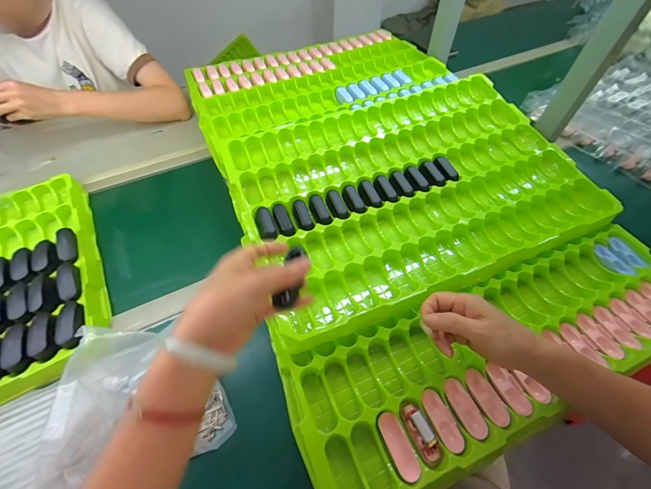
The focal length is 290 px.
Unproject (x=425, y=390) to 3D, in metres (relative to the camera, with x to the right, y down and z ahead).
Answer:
(0.122, 0.177, 0.353)

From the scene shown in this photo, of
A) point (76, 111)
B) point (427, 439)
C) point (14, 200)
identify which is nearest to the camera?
point (427, 439)

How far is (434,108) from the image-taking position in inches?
23.86

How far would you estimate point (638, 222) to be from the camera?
1.877 feet

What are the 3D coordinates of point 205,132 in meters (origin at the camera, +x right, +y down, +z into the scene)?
(-0.249, -0.232, 0.601)

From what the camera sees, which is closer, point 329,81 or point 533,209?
point 533,209

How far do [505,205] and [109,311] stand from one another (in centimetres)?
63.8

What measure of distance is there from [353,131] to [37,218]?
600 millimetres

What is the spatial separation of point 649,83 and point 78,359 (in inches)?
47.38

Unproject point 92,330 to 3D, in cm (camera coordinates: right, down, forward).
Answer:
(-29.1, 10.7, 36.2)

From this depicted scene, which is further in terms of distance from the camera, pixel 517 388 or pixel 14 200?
pixel 14 200

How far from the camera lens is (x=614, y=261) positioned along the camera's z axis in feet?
1.481

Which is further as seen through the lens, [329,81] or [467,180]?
[329,81]

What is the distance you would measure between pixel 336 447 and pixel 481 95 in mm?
694

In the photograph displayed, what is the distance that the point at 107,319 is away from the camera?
1.379 ft

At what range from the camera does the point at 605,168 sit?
586 millimetres

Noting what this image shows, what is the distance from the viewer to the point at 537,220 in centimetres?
48.8

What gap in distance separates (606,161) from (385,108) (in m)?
0.453

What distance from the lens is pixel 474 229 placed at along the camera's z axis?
1.532ft

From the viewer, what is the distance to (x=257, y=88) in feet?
2.176

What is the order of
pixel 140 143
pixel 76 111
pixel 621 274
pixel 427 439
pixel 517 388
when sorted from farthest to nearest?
pixel 140 143 → pixel 76 111 → pixel 621 274 → pixel 517 388 → pixel 427 439

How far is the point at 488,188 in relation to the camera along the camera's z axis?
1.691ft

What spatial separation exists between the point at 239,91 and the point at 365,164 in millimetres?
344
